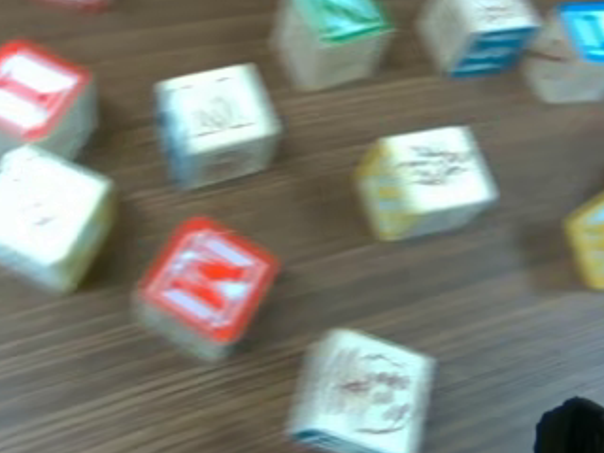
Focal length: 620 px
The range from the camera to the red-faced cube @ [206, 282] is 18.0 cm.
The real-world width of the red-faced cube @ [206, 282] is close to 3.3 cm.
